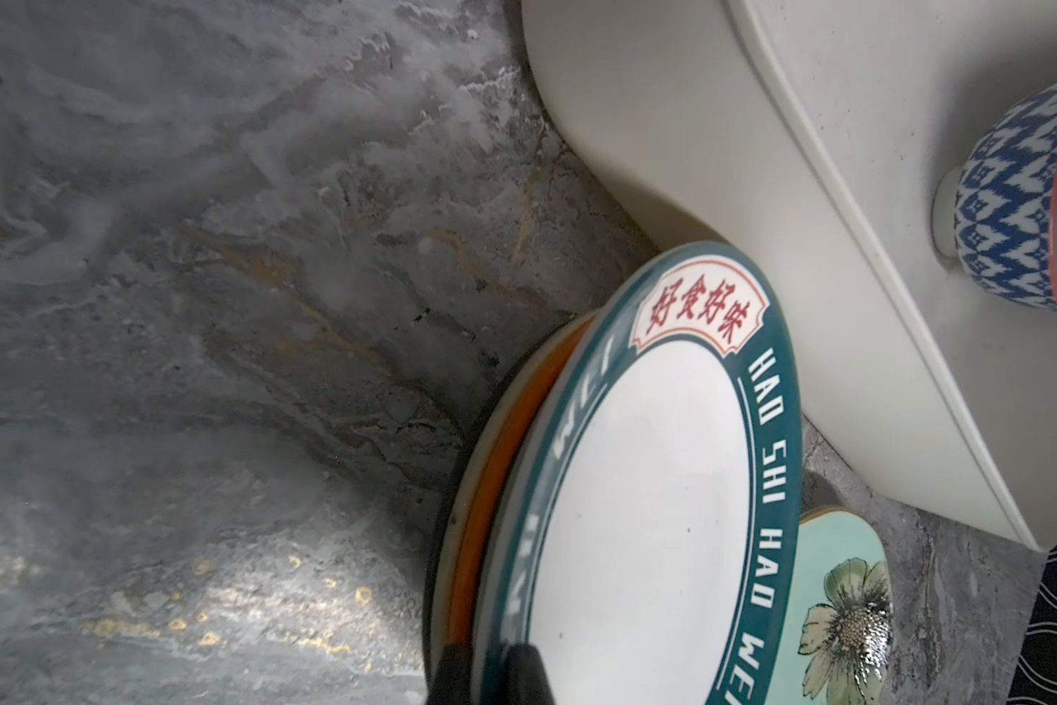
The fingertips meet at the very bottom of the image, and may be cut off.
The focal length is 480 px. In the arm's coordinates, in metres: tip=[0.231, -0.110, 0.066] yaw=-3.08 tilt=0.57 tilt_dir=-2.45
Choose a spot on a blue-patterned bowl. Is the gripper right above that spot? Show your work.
Blue-patterned bowl: pixel (1011, 213)
Where the gripper would land: (392, 546)
Error right in the image ≈ 0.308 m
Error up in the image ≈ 0.116 m
Image right, in the arm's axes = (cos(yaw), sin(yaw)) = (cos(-3.08), sin(-3.08)) = (-0.998, -0.062)
Image up, in the arm's axes = (-sin(yaw), cos(yaw)) = (0.062, -0.998)
Move = error right × image right + error up × image up = 0.308 × (-0.998, -0.062) + 0.116 × (0.062, -0.998) = (-0.300, -0.135) m
New position = tip + move = (0.231, -0.110) + (-0.300, -0.135) = (-0.069, -0.245) m
Distance to move = √((-0.300)² + (-0.135)²) = 0.329 m
Lined up (within 0.02 m)? 0.329 ≥ 0.02, so no
